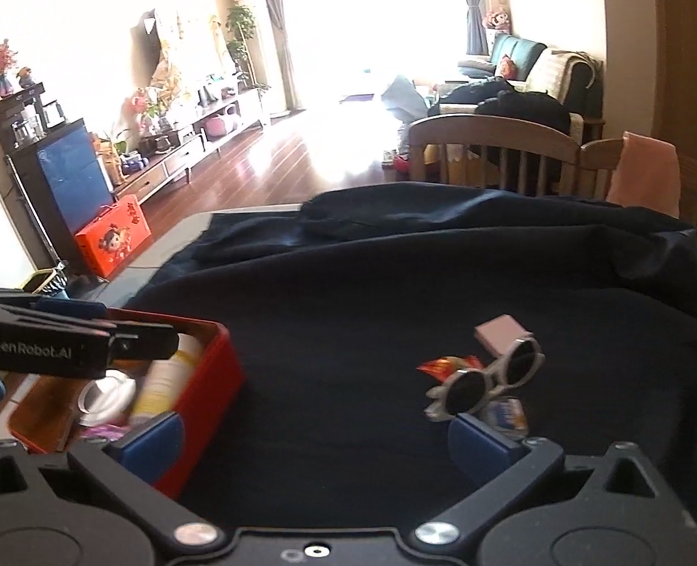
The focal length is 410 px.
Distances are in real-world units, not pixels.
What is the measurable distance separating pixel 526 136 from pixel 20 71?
8.524 feet

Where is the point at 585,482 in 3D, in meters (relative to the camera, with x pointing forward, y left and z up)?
(0.071, -0.053, -0.042)

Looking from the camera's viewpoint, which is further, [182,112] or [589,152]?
[182,112]

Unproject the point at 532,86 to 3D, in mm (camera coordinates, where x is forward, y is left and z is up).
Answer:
(2041, -1088, 1169)

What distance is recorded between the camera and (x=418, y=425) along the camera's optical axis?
12.43 inches

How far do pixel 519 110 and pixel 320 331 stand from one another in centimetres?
163.6

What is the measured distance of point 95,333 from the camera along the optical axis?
0.14 metres

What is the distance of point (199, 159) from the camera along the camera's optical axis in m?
3.16

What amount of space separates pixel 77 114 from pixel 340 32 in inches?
121.68

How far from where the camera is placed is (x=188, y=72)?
3164mm

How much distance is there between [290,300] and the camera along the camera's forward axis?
45.4cm

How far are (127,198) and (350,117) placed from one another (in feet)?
6.93

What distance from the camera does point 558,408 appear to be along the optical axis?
0.999 ft

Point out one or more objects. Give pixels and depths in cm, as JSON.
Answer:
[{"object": "pink eraser", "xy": [497, 333], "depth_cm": 37.3}, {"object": "red tin", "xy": [217, 380], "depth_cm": 33.4}, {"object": "orange wrapper", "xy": [442, 366], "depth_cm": 33.6}, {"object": "round silver compact", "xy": [106, 394], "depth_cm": 33.6}, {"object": "yellow label", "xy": [162, 385], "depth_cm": 31.4}]

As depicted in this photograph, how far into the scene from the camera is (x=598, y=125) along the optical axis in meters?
1.64

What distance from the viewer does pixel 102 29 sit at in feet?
7.25

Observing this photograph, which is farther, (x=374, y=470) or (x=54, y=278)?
(x=54, y=278)

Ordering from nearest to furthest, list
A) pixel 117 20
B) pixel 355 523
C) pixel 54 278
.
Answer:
1. pixel 355 523
2. pixel 54 278
3. pixel 117 20
